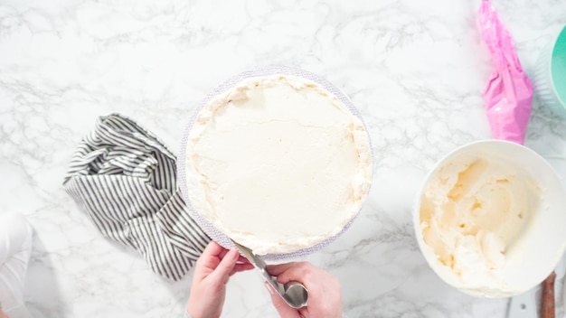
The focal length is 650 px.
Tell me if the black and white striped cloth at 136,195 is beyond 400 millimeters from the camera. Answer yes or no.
yes
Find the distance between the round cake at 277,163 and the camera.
762 millimeters
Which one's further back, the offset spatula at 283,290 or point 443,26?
point 443,26
